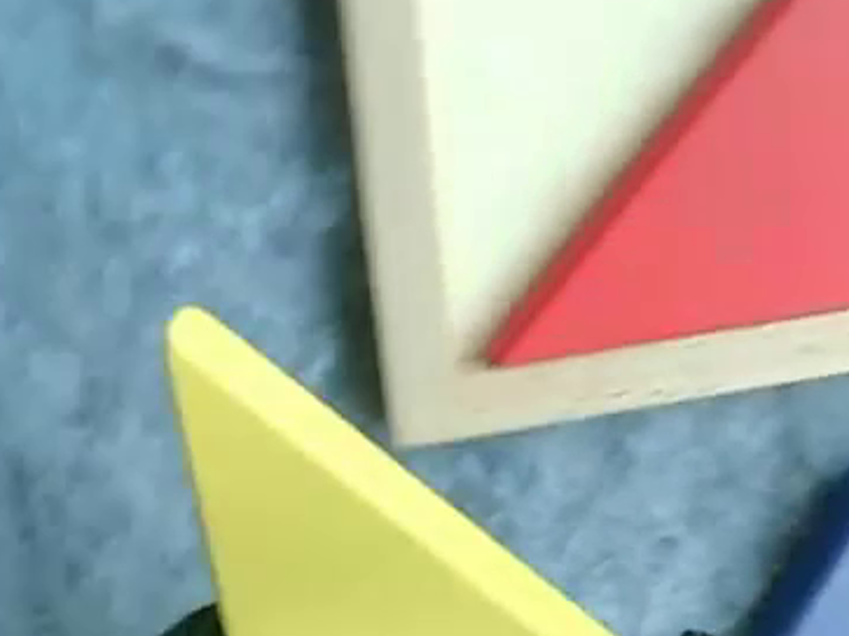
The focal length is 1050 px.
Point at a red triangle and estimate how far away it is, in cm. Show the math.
Location: (838, 169)
Edges: (761, 10), (811, 312)
Span in the image = sqrt((811 - 761)**2 + (312 - 10)**2) = 306 px
True span ~ 4.1 cm
Distance = focal length * true span / span in the image = 1050 * 4.1 / 306 = 14.1 cm
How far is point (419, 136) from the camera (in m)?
0.14
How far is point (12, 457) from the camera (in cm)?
15.2
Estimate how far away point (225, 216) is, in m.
0.14
